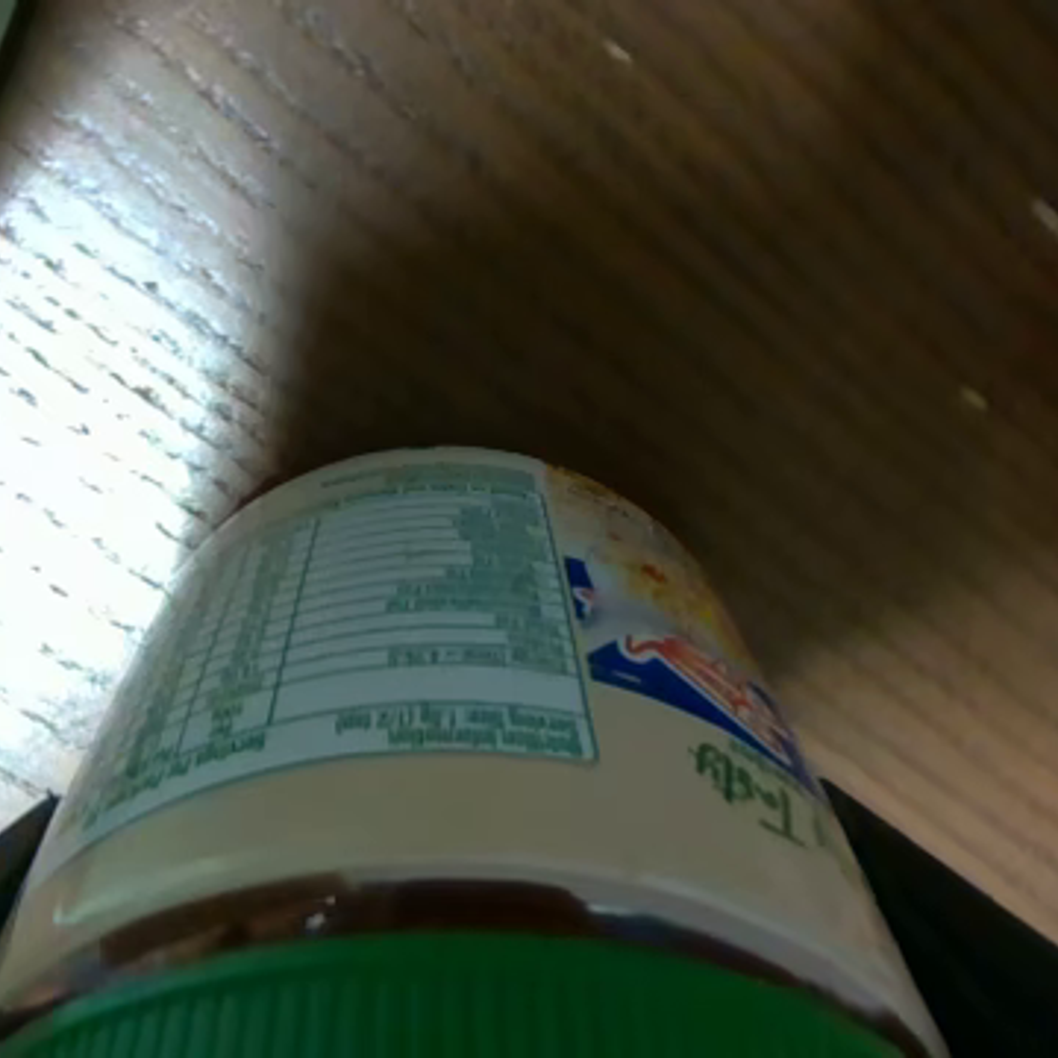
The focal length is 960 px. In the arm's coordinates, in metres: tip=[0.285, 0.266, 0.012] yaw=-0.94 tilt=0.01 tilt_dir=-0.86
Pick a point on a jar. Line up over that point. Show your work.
Jar: at (430, 736)
Where the gripper would land: (418, 723)
Gap right in the picture ~ 0.001 m
Gap up in the picture ~ 0.032 m
Picture right, in the arm's axes = (cos(yaw), sin(yaw)) = (cos(-0.94), sin(-0.94)) = (0.590, -0.808)
Picture up, in the arm's axes = (-sin(yaw), cos(yaw)) = (0.808, 0.590)
Move = gap right * picture right + gap up * picture up = 0.001 * (0.590, -0.808) + 0.032 * (0.808, 0.590) = (0.026, 0.018) m
Goal = tip + move = (0.285, 0.266) + (0.026, 0.018) = (0.311, 0.284) m
Length of the move = sqrt(0.026**2 + 0.018**2) = 0.032 m
Lined up to begin with (within 0.02 m)? 0.032 >= 0.02, so no
